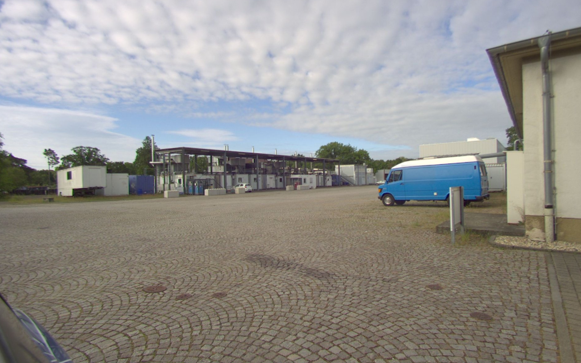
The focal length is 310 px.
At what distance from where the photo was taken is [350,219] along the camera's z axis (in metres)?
12.1

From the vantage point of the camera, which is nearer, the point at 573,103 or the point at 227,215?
the point at 573,103

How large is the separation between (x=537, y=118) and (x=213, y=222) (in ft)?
37.3

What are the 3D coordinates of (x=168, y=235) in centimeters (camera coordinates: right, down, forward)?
(-416, 177, 1040)

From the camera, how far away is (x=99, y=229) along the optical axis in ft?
42.6

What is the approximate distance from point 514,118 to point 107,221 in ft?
68.4

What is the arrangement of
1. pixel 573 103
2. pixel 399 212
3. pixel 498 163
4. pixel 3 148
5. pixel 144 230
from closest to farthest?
pixel 573 103 → pixel 144 230 → pixel 399 212 → pixel 498 163 → pixel 3 148

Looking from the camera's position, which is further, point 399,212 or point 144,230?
point 399,212

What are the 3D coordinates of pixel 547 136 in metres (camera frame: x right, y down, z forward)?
(5.42, -0.92, 6.60)

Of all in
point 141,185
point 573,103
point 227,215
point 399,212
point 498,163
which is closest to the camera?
point 573,103

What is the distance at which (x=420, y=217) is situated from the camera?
1199 centimetres

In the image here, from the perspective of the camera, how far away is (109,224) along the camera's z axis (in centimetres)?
1442

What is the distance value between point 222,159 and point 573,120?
2079 inches

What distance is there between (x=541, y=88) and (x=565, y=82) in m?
0.40

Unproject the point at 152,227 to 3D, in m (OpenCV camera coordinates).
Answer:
(-5.69, 1.85, 12.58)

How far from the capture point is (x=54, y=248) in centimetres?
834

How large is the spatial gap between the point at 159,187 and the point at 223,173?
42.8ft

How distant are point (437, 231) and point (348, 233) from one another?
2.48 m

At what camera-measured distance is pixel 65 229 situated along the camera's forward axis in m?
13.6

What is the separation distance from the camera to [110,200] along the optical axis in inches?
1410

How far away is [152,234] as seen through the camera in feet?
35.0

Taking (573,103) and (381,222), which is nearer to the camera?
(573,103)

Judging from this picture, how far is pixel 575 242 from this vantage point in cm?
638
